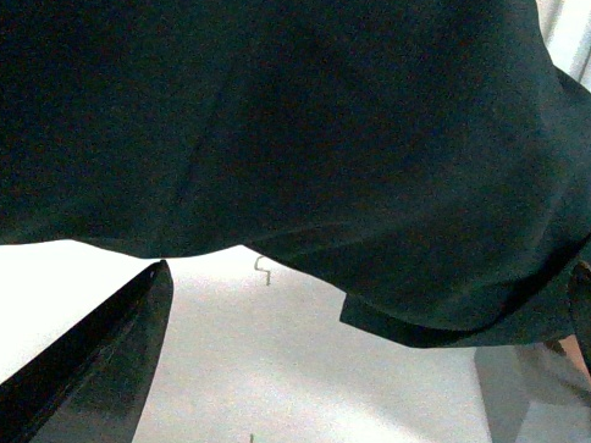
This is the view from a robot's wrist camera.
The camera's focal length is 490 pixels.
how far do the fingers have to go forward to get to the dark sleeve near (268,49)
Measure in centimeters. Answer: 0.5 cm.
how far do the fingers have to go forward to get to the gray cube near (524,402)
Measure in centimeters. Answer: 9.7 cm.
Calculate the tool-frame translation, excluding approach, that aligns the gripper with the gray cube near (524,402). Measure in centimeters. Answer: 11.3 cm right, 19.2 cm down.
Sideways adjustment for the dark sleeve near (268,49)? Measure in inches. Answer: 0.7 in left.
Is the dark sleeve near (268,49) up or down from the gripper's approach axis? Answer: Up.
